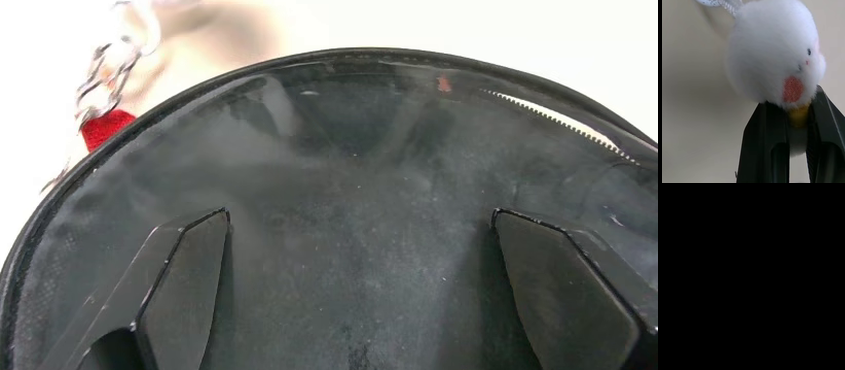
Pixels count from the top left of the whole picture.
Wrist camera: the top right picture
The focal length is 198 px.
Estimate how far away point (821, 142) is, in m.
0.061
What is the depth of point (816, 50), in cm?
6.9
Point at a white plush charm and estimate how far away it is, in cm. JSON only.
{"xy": [771, 48], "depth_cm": 6.5}
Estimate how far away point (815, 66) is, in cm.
6.8
